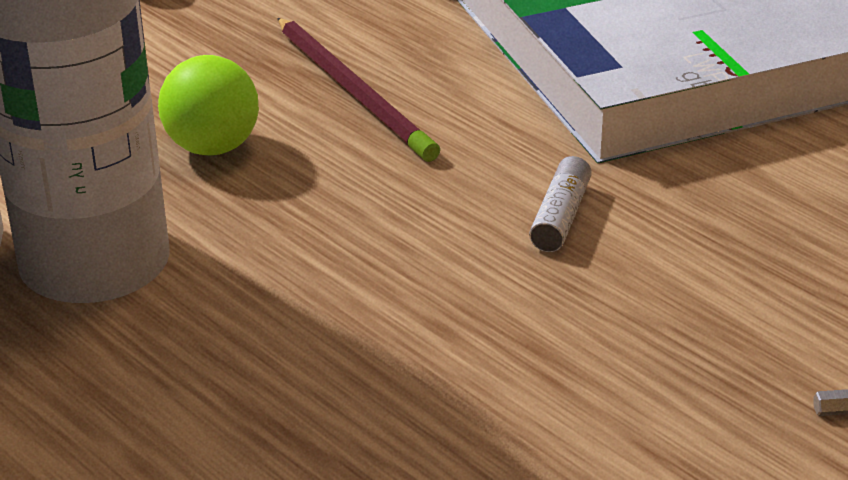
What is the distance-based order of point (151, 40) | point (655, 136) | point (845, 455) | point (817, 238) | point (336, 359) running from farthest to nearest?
point (151, 40), point (655, 136), point (817, 238), point (336, 359), point (845, 455)

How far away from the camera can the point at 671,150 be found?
29.28 inches

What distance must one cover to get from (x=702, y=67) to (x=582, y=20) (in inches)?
2.55

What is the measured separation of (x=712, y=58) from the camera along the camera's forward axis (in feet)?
2.46

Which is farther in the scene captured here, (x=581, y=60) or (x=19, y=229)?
(x=581, y=60)

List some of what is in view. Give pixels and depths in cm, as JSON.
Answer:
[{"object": "battery", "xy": [560, 204], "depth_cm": 68.8}, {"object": "pencil", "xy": [361, 91], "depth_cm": 77.1}]

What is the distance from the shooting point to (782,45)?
2.491ft

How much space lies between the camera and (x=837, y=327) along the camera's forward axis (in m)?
0.65

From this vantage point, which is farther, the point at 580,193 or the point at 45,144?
the point at 580,193

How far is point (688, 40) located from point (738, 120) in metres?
0.04

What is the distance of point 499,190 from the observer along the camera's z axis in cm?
72.1

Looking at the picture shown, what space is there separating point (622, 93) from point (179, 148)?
0.633ft

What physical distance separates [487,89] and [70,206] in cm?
22.7

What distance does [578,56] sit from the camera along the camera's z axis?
2.472ft

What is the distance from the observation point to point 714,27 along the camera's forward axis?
0.77 meters

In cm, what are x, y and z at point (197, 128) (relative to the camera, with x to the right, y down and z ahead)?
(-9.5, -4.7, 71.9)

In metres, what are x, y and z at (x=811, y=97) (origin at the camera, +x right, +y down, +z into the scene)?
(0.172, -0.063, 0.763)

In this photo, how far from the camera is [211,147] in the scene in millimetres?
727
